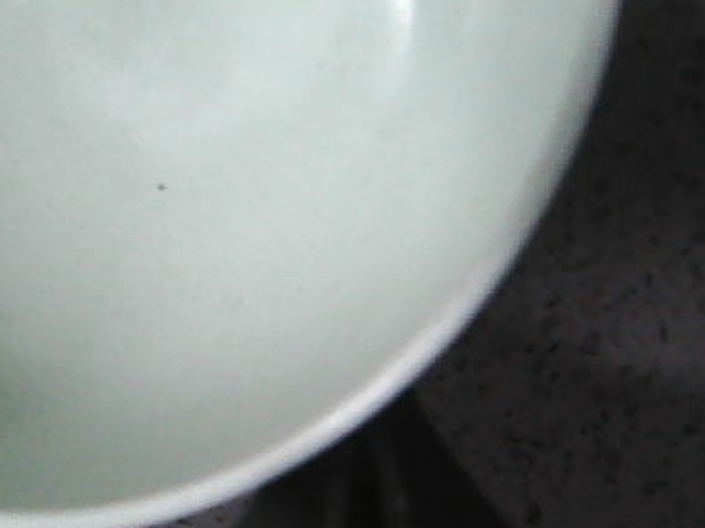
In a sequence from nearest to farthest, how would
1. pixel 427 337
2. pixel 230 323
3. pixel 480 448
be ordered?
pixel 427 337
pixel 230 323
pixel 480 448

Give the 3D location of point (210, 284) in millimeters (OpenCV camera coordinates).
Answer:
(-20, 3, 128)

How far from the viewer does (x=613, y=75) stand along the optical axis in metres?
0.136

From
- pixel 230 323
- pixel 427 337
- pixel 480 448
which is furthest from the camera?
pixel 480 448

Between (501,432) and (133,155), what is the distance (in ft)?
0.238

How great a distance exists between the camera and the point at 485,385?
141mm

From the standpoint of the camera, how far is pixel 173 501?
0.085 metres

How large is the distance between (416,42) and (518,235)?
0.055 m

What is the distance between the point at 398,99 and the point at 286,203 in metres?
0.023

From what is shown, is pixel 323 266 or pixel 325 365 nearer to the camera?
pixel 325 365

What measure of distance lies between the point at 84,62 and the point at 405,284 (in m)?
0.076

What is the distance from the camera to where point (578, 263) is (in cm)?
13.8

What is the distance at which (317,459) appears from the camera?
91 mm

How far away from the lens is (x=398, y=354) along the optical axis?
0.085 meters

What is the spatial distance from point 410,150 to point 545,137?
0.138ft

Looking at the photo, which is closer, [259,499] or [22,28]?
[259,499]

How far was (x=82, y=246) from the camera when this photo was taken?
136 mm

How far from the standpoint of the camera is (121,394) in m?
0.112

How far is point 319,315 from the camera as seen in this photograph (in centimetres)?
11.2

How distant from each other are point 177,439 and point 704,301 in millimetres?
81

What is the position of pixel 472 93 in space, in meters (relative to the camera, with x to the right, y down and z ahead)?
(0.015, -0.022, 0.113)

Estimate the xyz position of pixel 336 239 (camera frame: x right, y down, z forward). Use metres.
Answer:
(-0.002, -0.003, 0.123)

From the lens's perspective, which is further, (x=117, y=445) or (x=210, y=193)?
(x=210, y=193)
